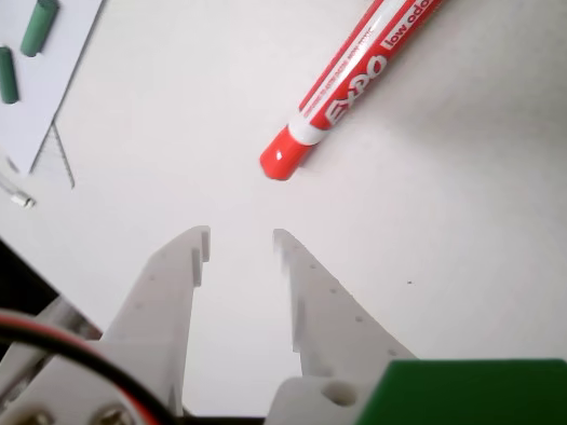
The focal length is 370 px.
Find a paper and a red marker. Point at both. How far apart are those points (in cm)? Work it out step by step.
Paper: at (73, 43), depth ≈ 22.4 cm
Red marker: at (381, 40), depth ≈ 13.3 cm
Difference in the image plane ≈ 15.5 cm
Depth difference = 22.4 - 13.3 = 9.1 cm
Straight-line distance = sqrt(difference in the image plane^2 + depth difference^2) = sqrt(15.5^2 + 9.1^2) = 18.0 cm
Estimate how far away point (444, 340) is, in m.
0.203
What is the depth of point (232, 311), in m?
0.285
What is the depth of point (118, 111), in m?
0.235
